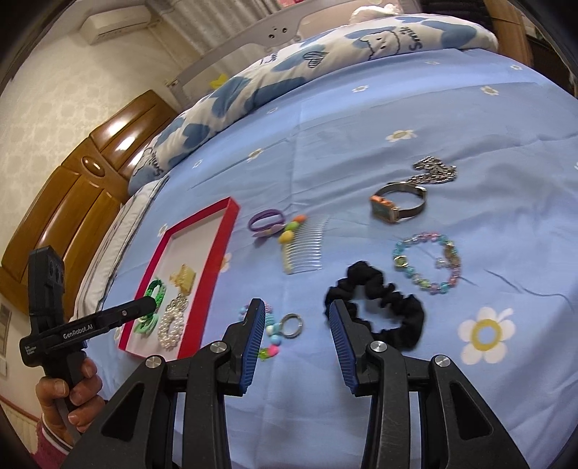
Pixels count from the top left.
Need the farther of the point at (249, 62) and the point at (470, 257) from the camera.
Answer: The point at (249, 62)
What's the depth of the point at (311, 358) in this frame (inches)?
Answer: 6.8 inches
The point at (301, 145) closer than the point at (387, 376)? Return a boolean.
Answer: False
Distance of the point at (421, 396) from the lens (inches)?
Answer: 2.4 inches
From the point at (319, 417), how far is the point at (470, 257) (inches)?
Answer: 7.2 inches
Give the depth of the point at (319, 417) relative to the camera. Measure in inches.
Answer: 5.2 inches
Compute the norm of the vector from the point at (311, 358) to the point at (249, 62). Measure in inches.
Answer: 68.8 inches
